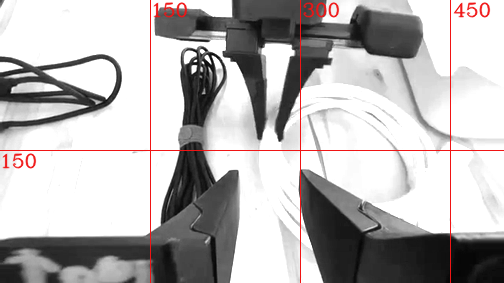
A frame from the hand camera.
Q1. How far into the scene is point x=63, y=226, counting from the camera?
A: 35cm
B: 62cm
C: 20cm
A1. C

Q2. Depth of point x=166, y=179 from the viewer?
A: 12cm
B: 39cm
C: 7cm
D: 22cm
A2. D

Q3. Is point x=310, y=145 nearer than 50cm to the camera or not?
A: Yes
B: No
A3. A

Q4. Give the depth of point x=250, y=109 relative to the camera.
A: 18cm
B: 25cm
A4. B

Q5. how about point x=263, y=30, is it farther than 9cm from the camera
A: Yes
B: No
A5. A

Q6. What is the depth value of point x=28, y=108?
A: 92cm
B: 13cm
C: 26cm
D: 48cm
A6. C

